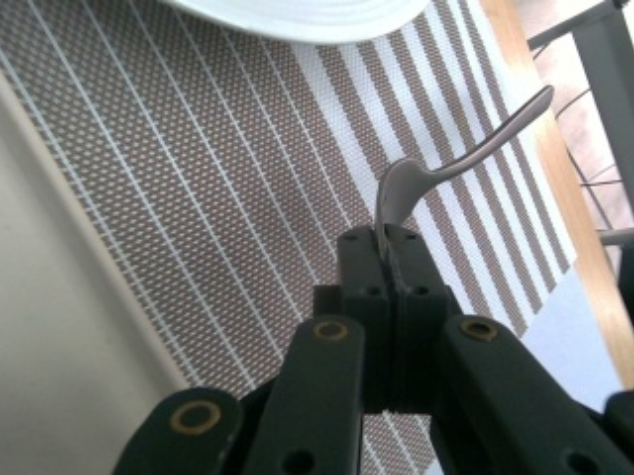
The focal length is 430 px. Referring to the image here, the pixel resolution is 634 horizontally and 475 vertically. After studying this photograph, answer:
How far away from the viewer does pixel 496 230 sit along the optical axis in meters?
0.223

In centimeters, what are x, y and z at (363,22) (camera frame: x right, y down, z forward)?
(1.5, -6.8, 13.5)

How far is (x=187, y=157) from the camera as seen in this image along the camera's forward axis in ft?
0.431

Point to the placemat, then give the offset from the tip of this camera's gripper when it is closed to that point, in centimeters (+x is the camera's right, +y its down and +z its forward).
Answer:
(216, 198), offset (-4.5, -1.8, 2.4)

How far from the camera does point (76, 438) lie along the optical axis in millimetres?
105

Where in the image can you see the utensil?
[476,153]

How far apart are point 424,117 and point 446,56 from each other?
0.144 ft

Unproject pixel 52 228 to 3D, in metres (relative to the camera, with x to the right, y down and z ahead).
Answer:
(-0.063, -0.002, 0.106)

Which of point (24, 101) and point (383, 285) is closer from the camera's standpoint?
point (383, 285)

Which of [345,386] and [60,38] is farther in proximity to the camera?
[60,38]

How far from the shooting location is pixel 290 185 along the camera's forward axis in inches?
5.97

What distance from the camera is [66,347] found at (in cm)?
10.6

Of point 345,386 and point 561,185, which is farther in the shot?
point 561,185

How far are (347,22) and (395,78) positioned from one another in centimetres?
6.6

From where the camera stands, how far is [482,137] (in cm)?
22.6

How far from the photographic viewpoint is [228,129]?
0.141 metres

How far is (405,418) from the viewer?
6.69 inches

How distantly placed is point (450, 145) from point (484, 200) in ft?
0.117

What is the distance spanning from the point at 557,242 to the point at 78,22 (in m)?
0.263
